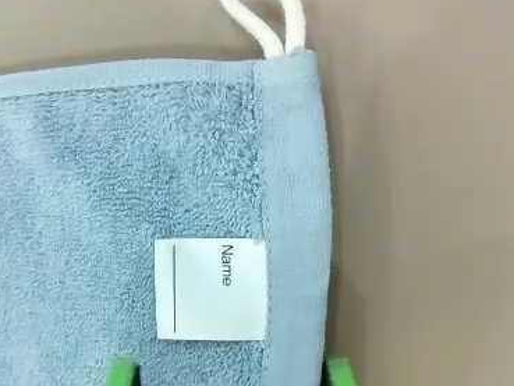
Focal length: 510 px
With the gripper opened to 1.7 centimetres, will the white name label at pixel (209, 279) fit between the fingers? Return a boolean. False
